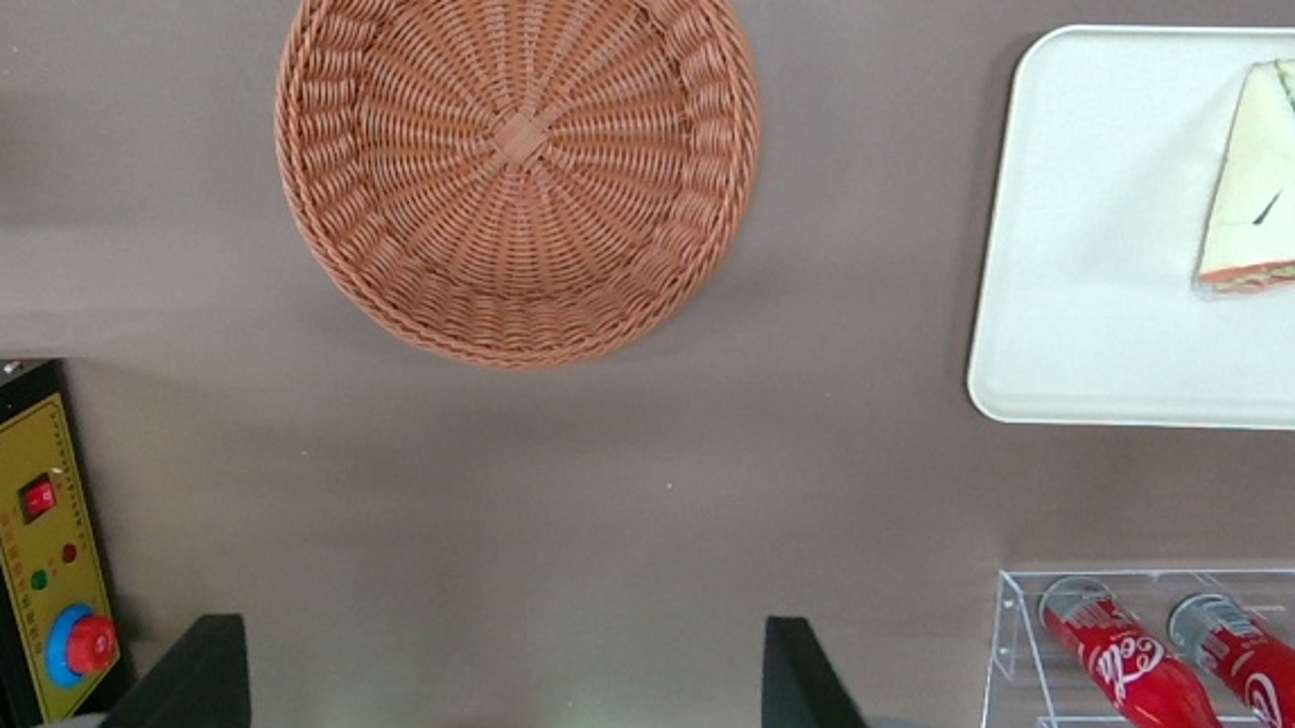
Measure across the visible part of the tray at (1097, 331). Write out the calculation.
Actual span ≈ 26.8 cm
Opposite edges: (1130, 423), (1139, 27)
Apparent span = √((1139 - 1130)² + (423 - 27)²) = 396 px
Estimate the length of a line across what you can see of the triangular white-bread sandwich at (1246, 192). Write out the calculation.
Actual span ≈ 13.8 cm
Opposite edges: (1246, 75), (1246, 290)
Apparent span = 290 - 75 = 215 px
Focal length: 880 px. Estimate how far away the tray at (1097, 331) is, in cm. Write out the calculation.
Depth = focal length × actual span / apparent span = 880 × 26.8 / 396 = 59.6 cm
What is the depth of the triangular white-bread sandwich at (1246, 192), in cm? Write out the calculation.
Depth = focal length × actual span / apparent span = 880 × 13.8 / 215 = 56.5 cm
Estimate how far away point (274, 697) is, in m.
0.727
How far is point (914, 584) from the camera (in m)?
0.673
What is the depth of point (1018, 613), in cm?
67.1
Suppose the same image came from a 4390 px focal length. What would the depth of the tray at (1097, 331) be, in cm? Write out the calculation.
Depth = focal length × actual span / apparent span = 4390 × 26.8 / 396 = 297.1 cm
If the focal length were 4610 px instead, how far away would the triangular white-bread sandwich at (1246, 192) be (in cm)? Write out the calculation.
Depth = focal length × actual span / apparent span = 4610 × 13.8 / 215 = 295.9 cm
